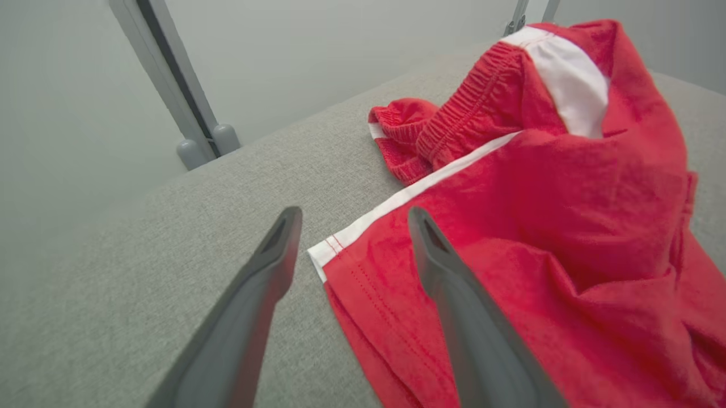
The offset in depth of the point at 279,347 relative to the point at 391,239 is -24mm.
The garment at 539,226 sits 126mm from the camera.
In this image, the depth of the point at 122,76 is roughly 388mm.
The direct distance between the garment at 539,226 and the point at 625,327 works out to 48mm.
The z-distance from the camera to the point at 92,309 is 155mm.
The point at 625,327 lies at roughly 99mm from the camera.
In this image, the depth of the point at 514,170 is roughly 133mm.
